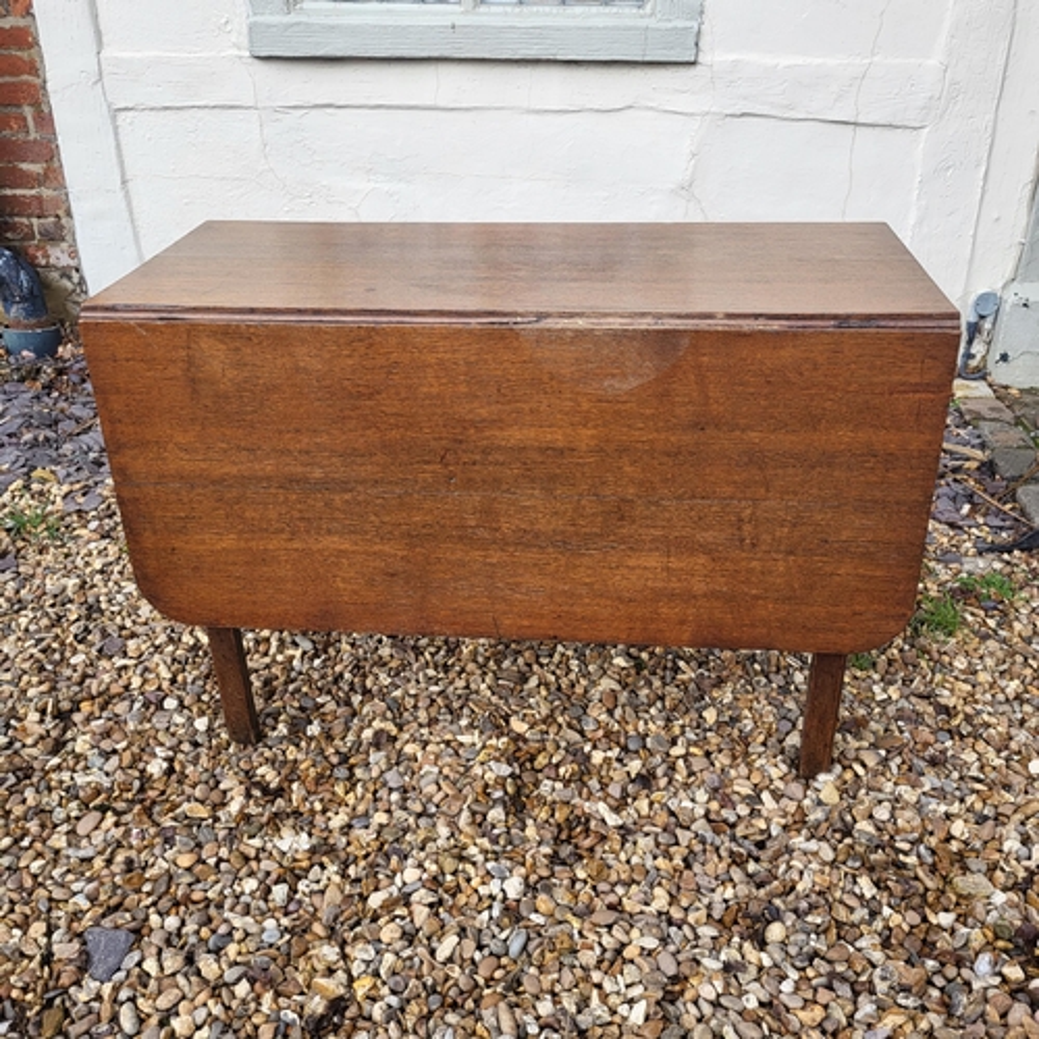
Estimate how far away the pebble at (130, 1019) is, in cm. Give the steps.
Endpoints: (124, 1003), (133, 1035)
True span ≈ 5.1 cm
Span in the image = √((133 − 124)² + (1035 − 1003)²) = 33 px
Focal length ≈ 1050 px
Depth = focal length × true span ÷ span in the image = 1050 × 5.1 ÷ 33 = 162.3 cm
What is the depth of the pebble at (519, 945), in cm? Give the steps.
Endpoints: (523, 928), (511, 958)
True span ≈ 5.2 cm
Span in the image = √((523 − 511)² + (958 − 928)²) = 32 px
Depth = focal length × true span ÷ span in the image = 1050 × 5.2 ÷ 32 = 170.6 cm
